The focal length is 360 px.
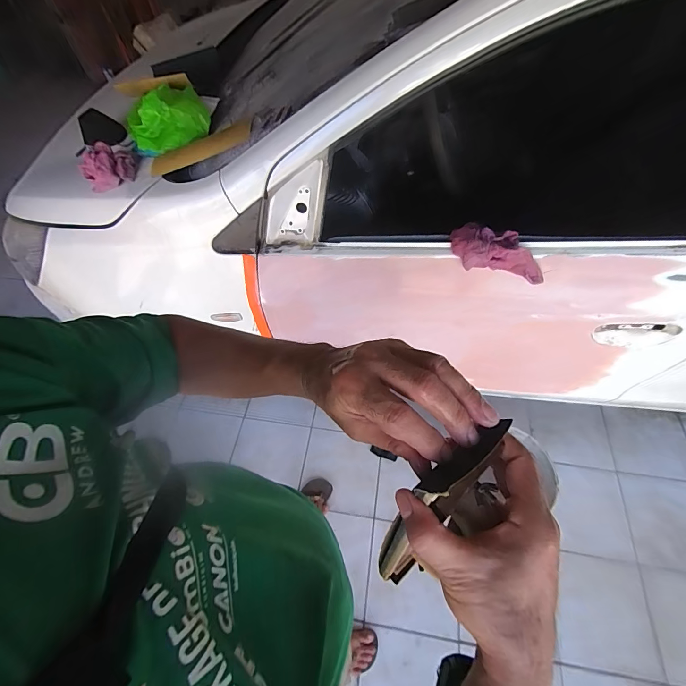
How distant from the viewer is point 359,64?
58.1cm

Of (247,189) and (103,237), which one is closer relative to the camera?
(247,189)

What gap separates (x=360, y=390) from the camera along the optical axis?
0.825ft

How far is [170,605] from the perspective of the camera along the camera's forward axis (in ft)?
0.687

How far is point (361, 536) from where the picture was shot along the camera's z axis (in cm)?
130.8

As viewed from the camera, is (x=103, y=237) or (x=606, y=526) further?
(x=606, y=526)

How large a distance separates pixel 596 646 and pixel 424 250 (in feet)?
4.304

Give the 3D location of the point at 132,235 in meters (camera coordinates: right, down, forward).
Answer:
(-0.541, -0.279, 0.912)

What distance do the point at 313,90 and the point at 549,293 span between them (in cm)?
62.9

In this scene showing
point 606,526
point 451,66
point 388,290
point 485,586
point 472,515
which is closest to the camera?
point 485,586

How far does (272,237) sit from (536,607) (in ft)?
2.540

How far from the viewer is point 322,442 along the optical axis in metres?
1.528

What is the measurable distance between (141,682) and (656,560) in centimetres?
168.6

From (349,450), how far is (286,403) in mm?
352

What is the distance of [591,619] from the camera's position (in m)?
1.155

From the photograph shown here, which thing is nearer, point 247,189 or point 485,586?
point 485,586

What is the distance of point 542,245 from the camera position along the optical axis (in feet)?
2.324

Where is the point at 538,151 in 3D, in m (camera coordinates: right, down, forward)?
(0.748, -0.732, 1.322)

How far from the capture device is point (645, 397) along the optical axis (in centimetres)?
109.9

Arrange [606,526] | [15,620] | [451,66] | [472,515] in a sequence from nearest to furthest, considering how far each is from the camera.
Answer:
[15,620] < [472,515] < [451,66] < [606,526]

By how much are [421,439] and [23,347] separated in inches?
10.77

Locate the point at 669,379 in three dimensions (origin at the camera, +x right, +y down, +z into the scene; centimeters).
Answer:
(95.2, 10.2, 104.1)

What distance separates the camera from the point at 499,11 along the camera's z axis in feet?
1.619
